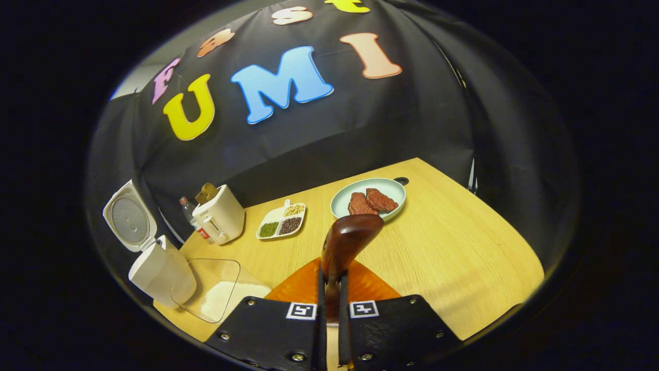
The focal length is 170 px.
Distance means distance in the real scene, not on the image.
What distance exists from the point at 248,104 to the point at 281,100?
0.135 m

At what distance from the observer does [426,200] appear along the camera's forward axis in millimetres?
350

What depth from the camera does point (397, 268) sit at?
0.742 feet

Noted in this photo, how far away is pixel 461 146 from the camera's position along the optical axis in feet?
1.646

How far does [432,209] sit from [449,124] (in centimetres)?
44.7

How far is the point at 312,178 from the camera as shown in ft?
2.065

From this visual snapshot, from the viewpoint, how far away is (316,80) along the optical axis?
1.553 feet

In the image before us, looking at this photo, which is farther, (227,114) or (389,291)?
(227,114)

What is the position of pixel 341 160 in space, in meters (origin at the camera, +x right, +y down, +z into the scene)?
(0.037, -0.115, 0.600)

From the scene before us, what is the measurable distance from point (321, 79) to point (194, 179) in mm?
757

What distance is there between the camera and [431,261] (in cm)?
20.9

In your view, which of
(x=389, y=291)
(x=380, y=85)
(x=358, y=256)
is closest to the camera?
(x=389, y=291)

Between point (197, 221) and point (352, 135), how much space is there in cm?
63.0

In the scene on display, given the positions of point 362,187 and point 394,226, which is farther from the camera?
point 362,187

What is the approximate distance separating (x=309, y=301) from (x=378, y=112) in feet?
2.009

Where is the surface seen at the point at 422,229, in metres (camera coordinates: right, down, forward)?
(0.179, 0.091, 0.279)

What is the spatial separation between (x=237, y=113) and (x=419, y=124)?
0.705 metres

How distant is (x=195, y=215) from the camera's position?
38.3 cm

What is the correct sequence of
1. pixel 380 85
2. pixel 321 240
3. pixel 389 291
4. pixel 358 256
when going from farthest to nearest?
pixel 380 85, pixel 321 240, pixel 358 256, pixel 389 291

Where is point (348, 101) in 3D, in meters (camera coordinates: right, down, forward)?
(0.061, -0.344, 0.508)

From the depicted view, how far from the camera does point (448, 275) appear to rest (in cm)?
16.8

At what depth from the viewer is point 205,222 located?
0.394 meters

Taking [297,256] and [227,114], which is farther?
[227,114]
